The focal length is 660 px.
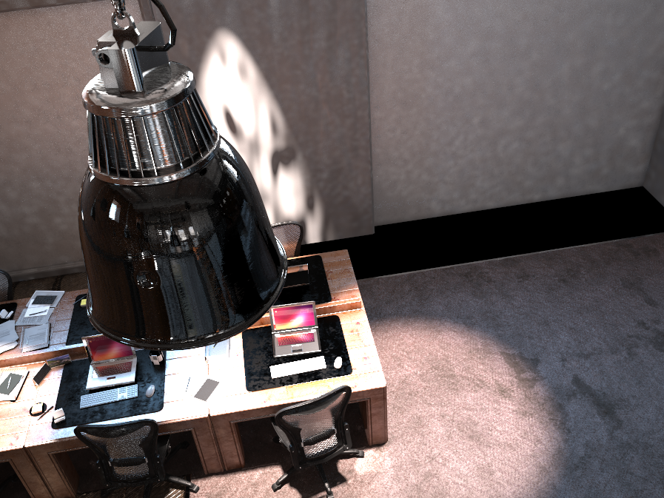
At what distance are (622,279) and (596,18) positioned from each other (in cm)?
271

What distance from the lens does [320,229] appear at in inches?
293

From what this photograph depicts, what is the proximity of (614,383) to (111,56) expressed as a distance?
5756 mm

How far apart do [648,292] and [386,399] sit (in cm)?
327

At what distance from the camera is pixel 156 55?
3.81ft

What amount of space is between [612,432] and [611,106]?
381cm

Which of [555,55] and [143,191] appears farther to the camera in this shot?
[555,55]

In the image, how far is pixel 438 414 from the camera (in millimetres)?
5725

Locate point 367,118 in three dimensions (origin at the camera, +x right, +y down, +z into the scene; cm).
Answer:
(36, -133, 668)

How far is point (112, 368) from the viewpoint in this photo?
5.33m

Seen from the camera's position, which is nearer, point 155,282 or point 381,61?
point 155,282

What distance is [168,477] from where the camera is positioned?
529cm

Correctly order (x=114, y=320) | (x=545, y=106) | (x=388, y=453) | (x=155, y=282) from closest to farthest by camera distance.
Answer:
(x=155, y=282)
(x=114, y=320)
(x=388, y=453)
(x=545, y=106)

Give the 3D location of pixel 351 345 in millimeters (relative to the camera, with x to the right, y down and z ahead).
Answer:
(164, 798, 5419)

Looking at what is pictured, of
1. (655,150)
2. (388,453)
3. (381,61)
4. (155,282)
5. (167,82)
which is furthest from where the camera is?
(655,150)

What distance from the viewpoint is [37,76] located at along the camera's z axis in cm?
622

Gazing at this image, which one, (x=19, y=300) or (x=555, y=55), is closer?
(x=19, y=300)

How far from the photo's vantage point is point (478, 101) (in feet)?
23.4

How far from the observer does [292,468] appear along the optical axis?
17.3 feet

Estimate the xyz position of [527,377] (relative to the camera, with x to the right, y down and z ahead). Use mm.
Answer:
(1767, 1157, 5974)

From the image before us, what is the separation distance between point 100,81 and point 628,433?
5.45 meters

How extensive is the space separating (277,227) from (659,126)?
15.5ft

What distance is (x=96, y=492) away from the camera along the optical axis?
5.34 metres
